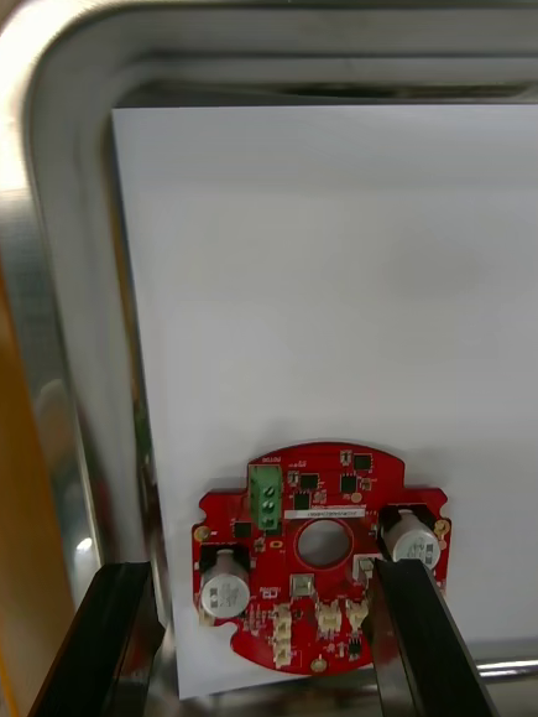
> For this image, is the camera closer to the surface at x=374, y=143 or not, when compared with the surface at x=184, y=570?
Yep
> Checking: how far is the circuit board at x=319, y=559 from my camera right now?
17.4 centimeters
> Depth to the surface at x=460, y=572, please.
18.9 centimeters
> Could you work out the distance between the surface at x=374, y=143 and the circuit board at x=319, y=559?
13.7 centimeters
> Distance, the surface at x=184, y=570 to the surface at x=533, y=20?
18.9 centimeters
